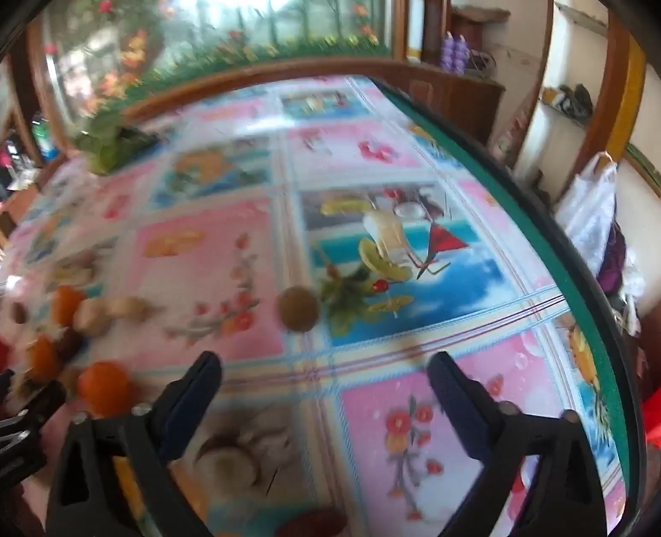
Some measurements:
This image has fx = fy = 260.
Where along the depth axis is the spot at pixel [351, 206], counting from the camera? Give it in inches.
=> 7.4 inches.
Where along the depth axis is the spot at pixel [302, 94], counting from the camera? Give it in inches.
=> 14.4 inches.
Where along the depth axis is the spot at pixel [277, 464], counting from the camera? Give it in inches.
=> 3.5 inches.
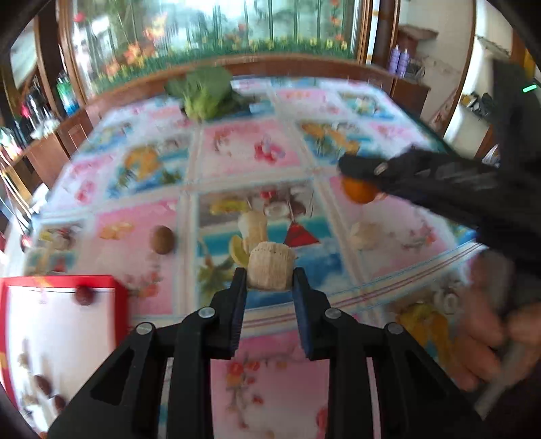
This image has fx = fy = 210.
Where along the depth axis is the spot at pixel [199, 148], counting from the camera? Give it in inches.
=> 10.7 inches.
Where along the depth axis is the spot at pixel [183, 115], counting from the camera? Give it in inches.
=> 13.5 inches.
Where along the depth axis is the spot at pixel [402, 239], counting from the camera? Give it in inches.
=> 7.2 inches.
